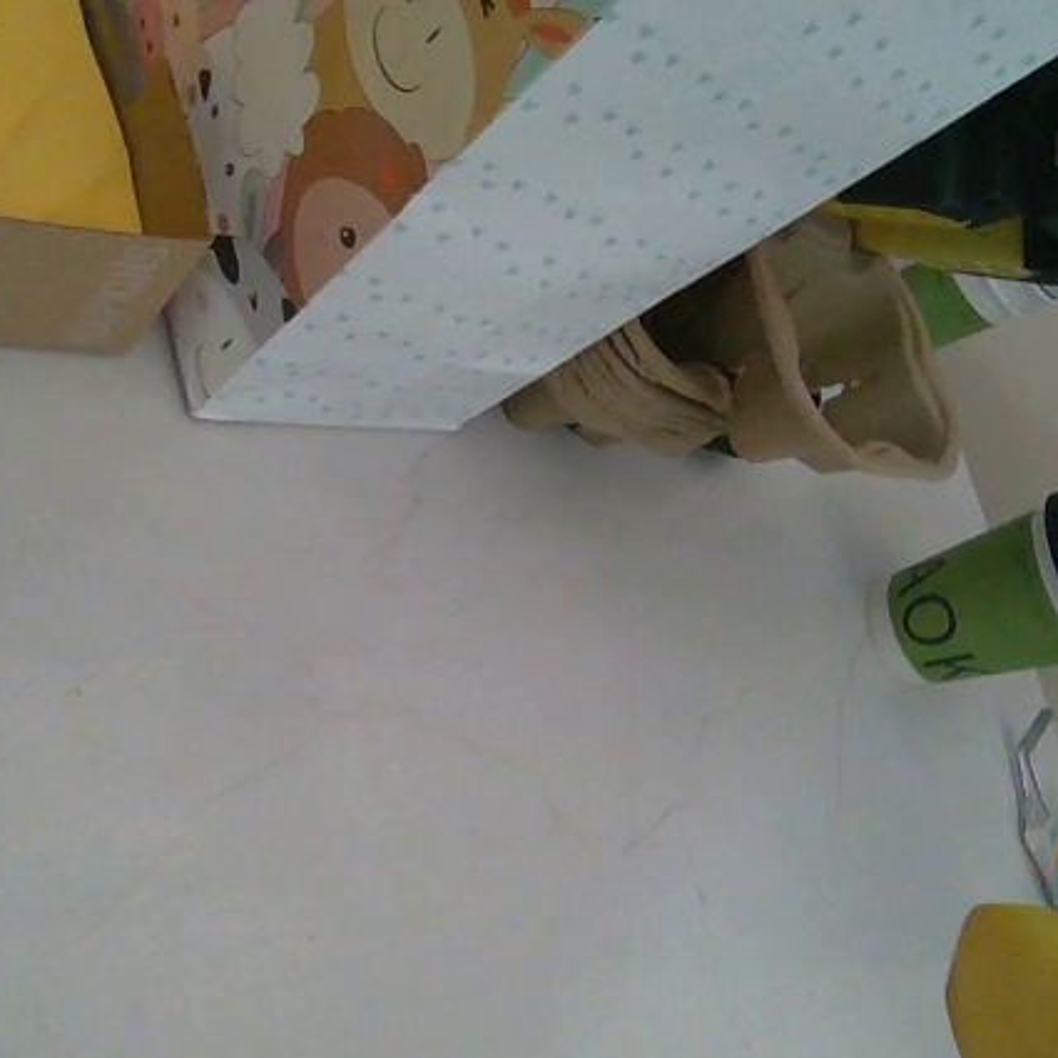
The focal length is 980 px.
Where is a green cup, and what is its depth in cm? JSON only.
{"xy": [1054, 586], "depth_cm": 46.3}
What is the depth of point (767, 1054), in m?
0.376
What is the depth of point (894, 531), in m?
0.607
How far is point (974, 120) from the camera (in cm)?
27.4
